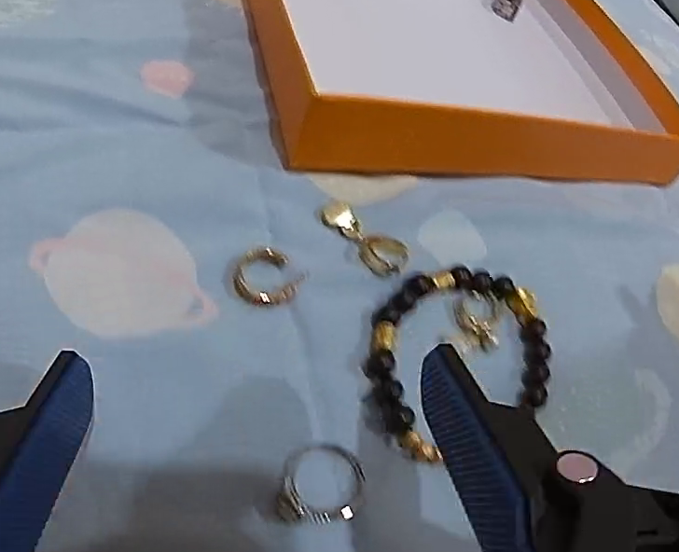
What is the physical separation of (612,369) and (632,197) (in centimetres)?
9.8

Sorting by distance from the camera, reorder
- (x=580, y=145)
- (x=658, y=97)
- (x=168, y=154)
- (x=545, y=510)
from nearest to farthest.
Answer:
(x=545, y=510), (x=168, y=154), (x=580, y=145), (x=658, y=97)

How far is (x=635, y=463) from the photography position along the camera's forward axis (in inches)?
6.61

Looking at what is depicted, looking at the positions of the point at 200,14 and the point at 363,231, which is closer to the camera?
the point at 363,231

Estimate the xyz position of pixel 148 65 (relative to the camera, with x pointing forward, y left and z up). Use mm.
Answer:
(193, 70, 77)

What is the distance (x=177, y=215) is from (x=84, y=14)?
10.7 cm

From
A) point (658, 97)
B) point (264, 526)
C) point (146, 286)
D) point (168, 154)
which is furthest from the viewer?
point (658, 97)

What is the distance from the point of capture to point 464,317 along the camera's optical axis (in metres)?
0.176

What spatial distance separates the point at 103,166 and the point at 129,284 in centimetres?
4.3

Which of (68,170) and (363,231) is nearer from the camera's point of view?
(68,170)

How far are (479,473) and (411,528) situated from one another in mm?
57

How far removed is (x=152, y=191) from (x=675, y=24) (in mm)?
493

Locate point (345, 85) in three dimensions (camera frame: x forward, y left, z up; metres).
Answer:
(0.218, -0.003, 0.075)

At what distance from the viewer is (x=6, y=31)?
180mm

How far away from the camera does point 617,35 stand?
0.911 feet

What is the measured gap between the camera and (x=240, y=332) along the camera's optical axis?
152 mm

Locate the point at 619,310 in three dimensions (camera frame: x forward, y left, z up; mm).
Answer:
(202, -108, -16)

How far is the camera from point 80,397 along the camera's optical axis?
10.3cm

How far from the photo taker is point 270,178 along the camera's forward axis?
0.598 feet

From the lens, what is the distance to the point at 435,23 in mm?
269

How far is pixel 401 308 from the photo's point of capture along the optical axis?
0.558 feet

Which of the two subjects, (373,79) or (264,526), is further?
(373,79)

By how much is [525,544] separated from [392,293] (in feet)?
0.355
